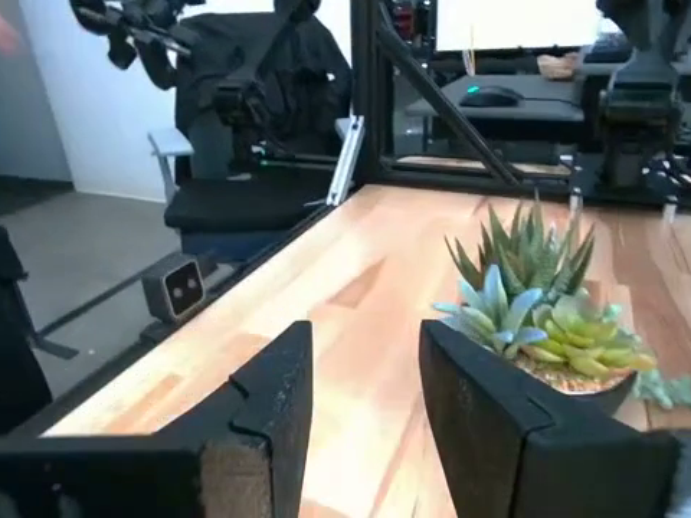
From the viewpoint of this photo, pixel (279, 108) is 150.7 cm away.
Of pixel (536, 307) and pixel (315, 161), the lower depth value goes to pixel (536, 307).
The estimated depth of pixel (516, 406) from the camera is 6.7 cm.
